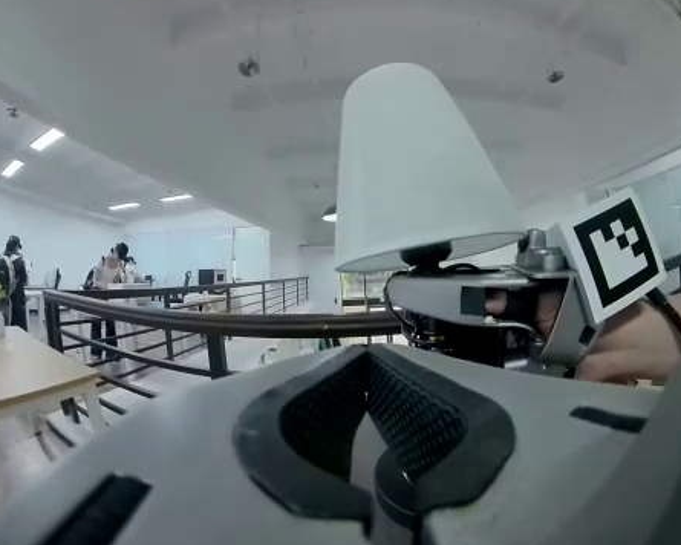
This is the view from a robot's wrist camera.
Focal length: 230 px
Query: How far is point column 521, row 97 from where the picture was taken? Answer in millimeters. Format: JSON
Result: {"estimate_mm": 2317}
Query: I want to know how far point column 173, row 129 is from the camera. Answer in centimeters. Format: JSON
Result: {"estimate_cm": 206.0}
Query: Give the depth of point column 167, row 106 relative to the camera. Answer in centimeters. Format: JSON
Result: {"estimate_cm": 184.7}
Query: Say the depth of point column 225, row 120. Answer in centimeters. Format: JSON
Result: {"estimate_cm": 282.1}
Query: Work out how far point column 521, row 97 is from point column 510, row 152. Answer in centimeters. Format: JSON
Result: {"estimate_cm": 173.0}
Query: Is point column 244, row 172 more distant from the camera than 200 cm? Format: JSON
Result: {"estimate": true}
